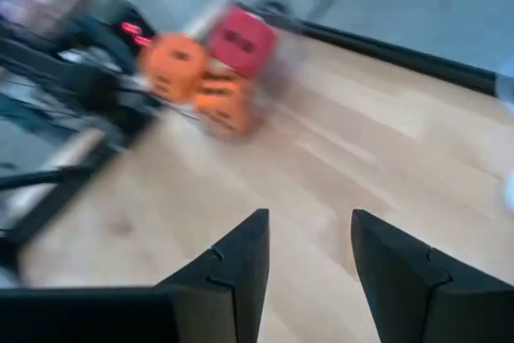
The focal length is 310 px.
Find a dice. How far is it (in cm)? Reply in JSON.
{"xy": [243, 38], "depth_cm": 45.6}
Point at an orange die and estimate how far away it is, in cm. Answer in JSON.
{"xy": [222, 98], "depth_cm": 47.1}
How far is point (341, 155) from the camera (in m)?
0.437
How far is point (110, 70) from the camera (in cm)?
60.1
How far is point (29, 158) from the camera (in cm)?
257.6
